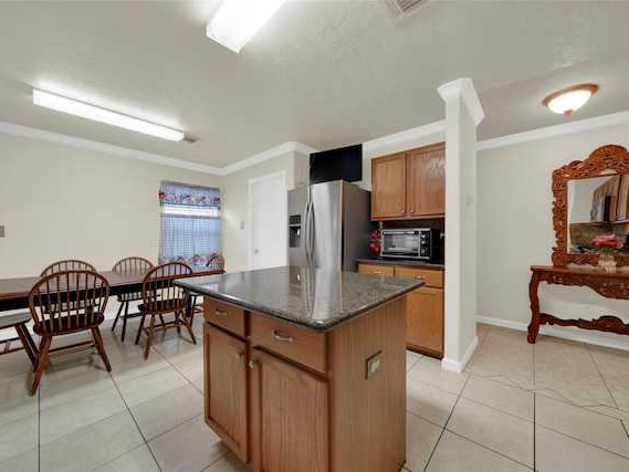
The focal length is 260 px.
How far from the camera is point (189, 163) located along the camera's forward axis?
179 inches

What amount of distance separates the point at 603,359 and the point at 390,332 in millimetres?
2715

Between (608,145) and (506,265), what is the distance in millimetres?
1574

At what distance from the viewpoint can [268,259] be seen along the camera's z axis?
4205 millimetres

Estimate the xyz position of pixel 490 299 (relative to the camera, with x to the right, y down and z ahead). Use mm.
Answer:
(2301, 823, 3446)

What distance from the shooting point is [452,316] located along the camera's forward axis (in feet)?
7.46

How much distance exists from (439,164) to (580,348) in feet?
7.76

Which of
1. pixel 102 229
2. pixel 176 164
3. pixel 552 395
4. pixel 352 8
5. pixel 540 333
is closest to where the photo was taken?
pixel 352 8

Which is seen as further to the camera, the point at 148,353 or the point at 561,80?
the point at 148,353

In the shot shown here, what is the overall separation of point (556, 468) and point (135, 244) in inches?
191

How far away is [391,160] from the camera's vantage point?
3.02 m

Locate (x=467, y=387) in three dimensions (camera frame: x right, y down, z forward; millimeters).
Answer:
(1170, 1160, 2019)

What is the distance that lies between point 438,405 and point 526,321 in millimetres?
2207

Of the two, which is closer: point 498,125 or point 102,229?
point 498,125

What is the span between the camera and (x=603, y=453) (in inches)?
54.9

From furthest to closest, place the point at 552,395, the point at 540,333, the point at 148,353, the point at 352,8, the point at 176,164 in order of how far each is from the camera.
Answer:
the point at 176,164 > the point at 540,333 > the point at 148,353 > the point at 552,395 > the point at 352,8

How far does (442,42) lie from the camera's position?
1.74 meters

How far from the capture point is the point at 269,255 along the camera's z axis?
165 inches

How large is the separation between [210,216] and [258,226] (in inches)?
43.6

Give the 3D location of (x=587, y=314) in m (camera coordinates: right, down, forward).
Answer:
(2.95, 0.85, 2.84)

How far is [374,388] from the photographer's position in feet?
3.57

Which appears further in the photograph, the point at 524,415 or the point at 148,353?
the point at 148,353

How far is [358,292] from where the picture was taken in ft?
3.81
